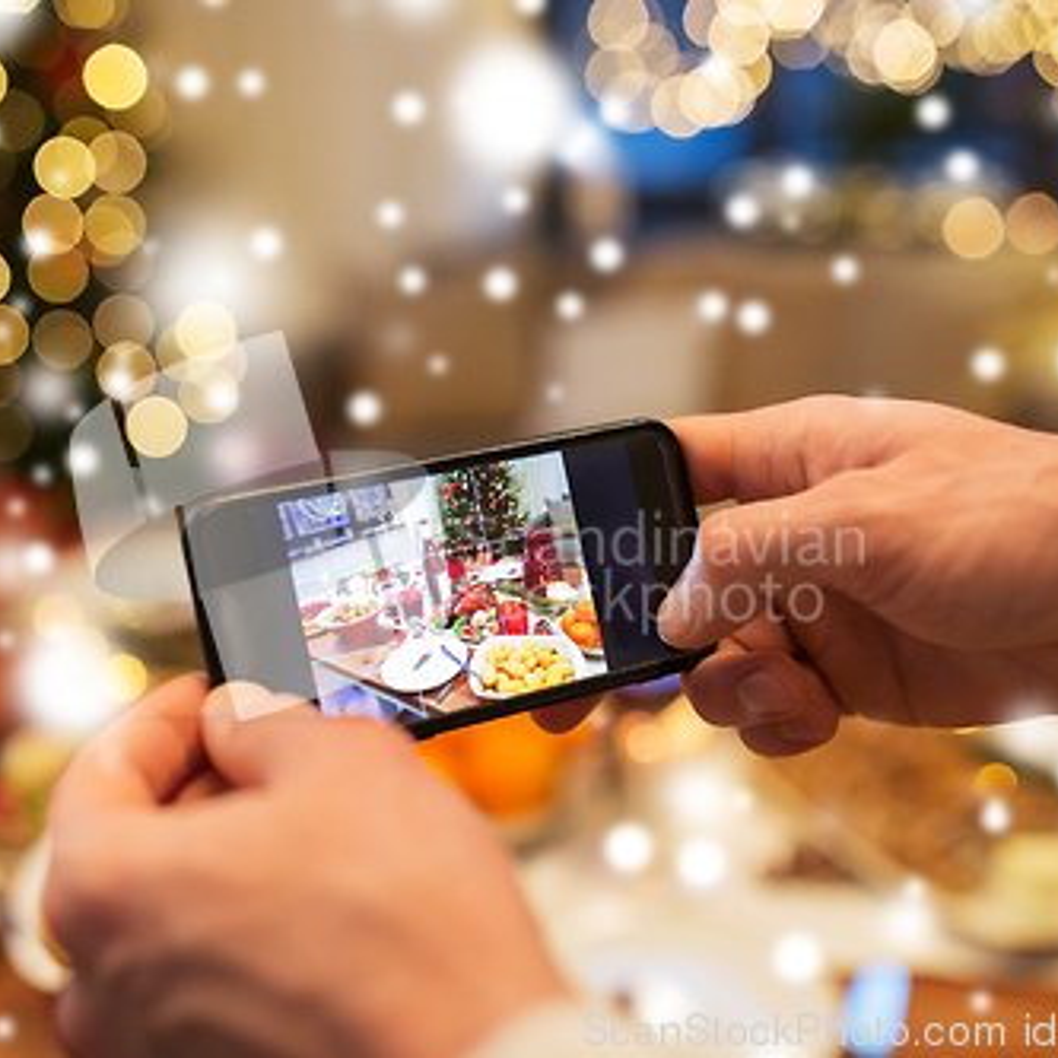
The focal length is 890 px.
1. what depth is the smartphone near column 452, row 579 at
A rough figure will do.
23 cm
2. Find the depth of point column 846, row 687. A rough figure will do.
28 cm
3. Depth to point column 217, row 662, please. A rough figure will do.
20 cm
4. Please tell me the depth of point column 903, row 551 as seen from the camera. A rough figure will do.
22 cm
5. So how far is the smartphone near column 452, row 579 from point column 217, row 662? A rough figure will do.
6 cm
